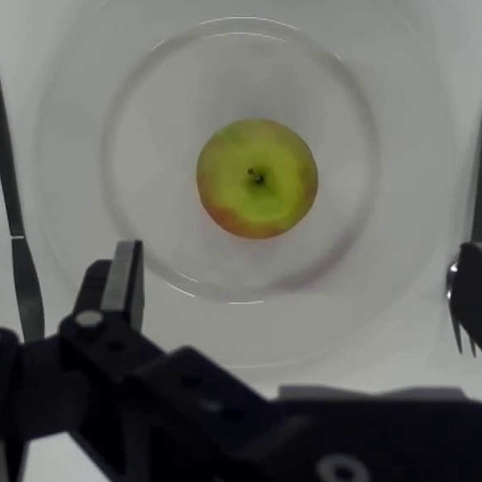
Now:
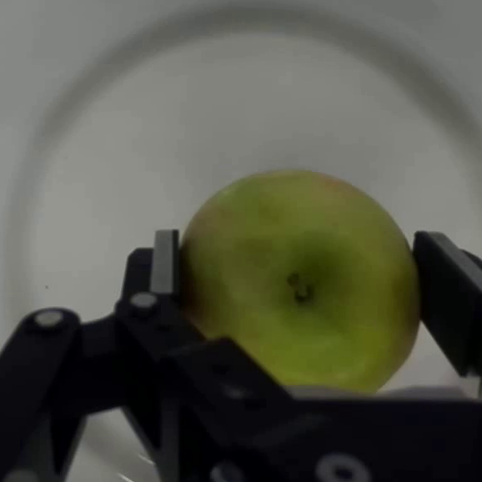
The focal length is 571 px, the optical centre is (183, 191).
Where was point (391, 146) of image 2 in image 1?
[304, 98]
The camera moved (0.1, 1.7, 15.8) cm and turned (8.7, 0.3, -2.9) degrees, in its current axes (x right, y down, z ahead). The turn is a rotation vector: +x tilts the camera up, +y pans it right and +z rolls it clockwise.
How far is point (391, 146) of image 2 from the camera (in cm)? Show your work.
In image 1: (304, 98)
Lens distortion: small
Corrected for the turn = (304, 98) rotated by (-8.7, -0.3, 2.9) degrees = (302, 192)
Parallax in x = 302 − 391 = -89 px
Pixels from centre = 302 − 183 = 119 px
Depth = (focal length × move right − pixels from centre × move ahead) / parallax = (571 × 0.1 − 119 × 15.8) / (-89) = (57.1 − 1880.2) / (-89) = -1823.1 / (-89) = 20.5 cm
